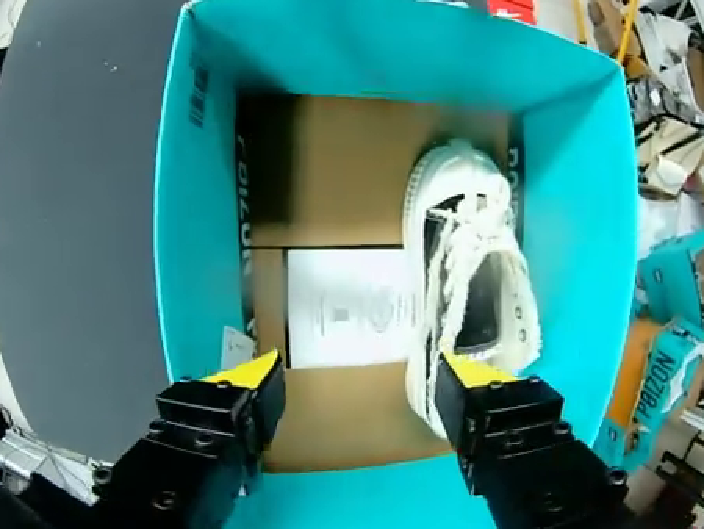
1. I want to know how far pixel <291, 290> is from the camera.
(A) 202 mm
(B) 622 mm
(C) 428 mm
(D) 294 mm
(D)
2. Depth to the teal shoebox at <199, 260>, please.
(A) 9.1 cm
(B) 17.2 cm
(B)
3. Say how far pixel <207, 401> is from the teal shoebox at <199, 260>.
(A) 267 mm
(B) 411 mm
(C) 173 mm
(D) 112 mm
(D)
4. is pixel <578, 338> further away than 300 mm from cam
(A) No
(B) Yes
(A)
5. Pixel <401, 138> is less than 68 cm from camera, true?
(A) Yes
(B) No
(A)
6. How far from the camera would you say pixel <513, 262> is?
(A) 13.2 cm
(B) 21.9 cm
(B)
